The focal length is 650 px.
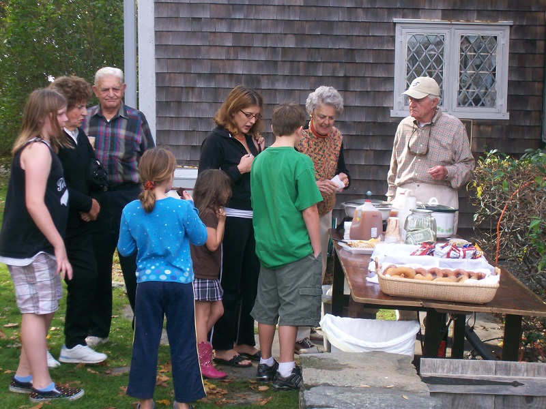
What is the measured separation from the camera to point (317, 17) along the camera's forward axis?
283 inches

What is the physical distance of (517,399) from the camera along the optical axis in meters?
2.72

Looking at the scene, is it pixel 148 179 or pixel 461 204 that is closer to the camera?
pixel 148 179

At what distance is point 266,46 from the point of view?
722 cm

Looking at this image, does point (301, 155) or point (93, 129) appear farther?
point (93, 129)

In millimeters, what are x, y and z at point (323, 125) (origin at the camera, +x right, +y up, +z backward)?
(351, 556, -4578)

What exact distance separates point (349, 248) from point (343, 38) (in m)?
4.05

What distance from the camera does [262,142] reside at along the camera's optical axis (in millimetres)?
4324

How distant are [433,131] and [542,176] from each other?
38.7 inches

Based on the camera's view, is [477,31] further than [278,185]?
Yes

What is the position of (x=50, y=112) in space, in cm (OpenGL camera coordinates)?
(-115, 48, -338)

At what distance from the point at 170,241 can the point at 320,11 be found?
15.6 feet

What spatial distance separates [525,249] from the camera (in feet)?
12.9

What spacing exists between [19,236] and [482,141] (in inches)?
211

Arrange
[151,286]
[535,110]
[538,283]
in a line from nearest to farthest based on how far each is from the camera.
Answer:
[151,286], [538,283], [535,110]

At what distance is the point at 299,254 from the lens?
3666mm

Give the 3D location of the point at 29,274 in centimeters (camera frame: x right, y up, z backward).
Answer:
(-125, -36, -336)

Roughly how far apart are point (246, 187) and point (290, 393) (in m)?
1.29

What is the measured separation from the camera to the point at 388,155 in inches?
286

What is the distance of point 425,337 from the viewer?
2.96m

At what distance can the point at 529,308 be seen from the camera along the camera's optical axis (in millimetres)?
2670

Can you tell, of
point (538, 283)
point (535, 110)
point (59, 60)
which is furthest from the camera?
point (59, 60)

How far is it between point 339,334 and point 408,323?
0.34 m
